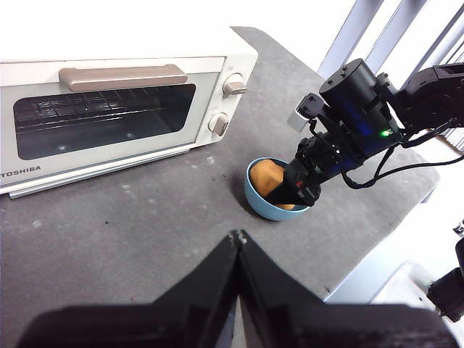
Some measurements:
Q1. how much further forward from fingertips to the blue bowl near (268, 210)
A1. 34.5 cm.

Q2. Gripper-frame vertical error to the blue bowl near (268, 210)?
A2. 15.6 cm down.

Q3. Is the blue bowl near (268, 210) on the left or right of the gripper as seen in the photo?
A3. Right.

